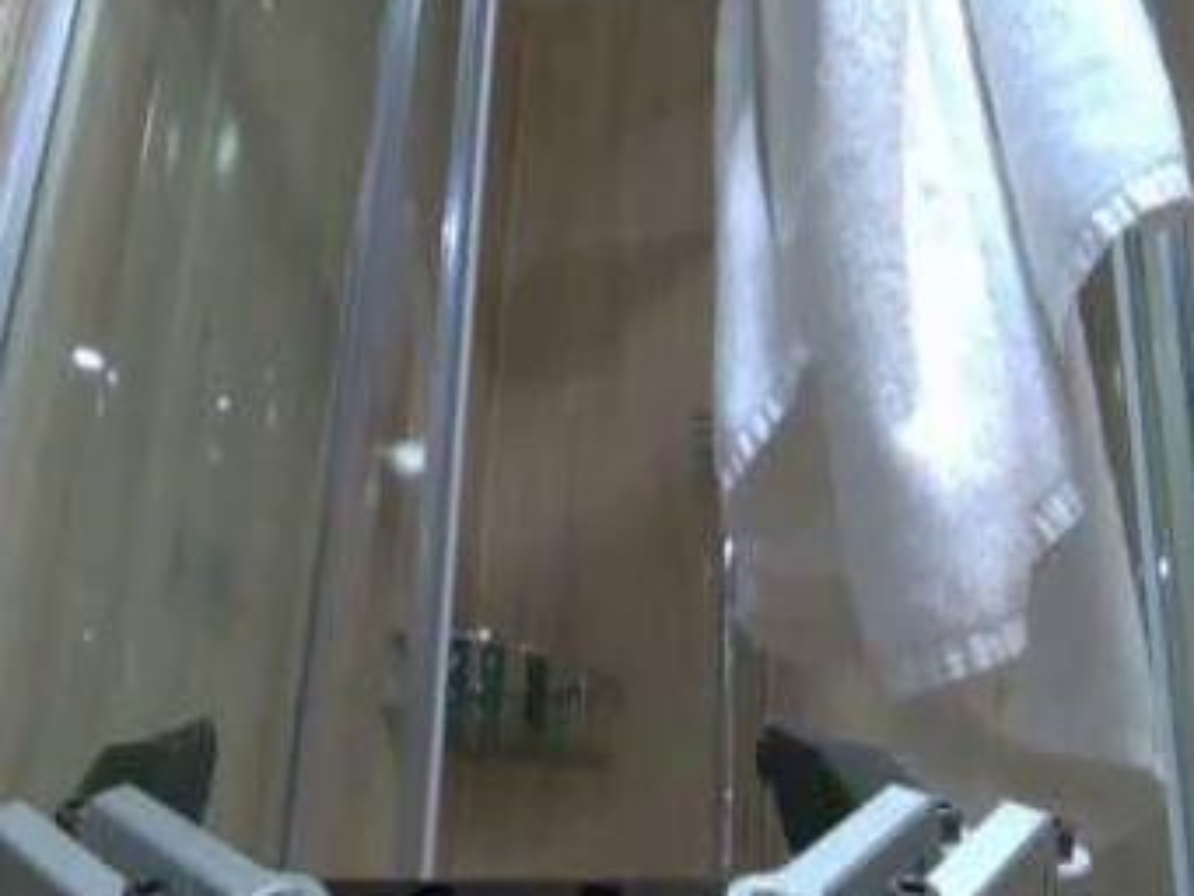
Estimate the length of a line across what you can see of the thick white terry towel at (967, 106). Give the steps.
Actual size ≈ 24.5 cm
Edges: (719, 106), (1171, 106)
Apparent size = 1171 - 719 = 452 px
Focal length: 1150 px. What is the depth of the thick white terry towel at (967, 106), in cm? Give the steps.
Depth = focal length × actual size / apparent size = 1150 × 24.5 / 452 = 62.3 cm
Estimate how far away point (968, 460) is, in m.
0.535
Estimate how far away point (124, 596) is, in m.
0.812
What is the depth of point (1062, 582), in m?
0.597
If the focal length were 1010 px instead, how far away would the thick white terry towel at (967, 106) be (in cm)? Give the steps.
Depth = focal length × actual size / apparent size = 1010 × 24.5 / 452 = 54.7 cm
